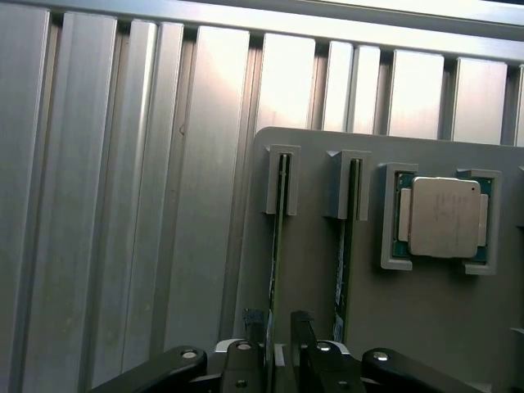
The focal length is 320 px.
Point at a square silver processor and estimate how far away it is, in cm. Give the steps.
Position in the image: (444, 219)
Edges: (442, 257), (447, 177)
Apparent size = √((447 - 442)² + (257 - 177)²) = 80 px
Physical size ≈ 4.3 cm
Depth = focal length · physical size / apparent size = 320 · 4.3 / 80 = 17.2 cm
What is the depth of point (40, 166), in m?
0.186
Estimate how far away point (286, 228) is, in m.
0.184
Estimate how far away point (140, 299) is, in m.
0.186
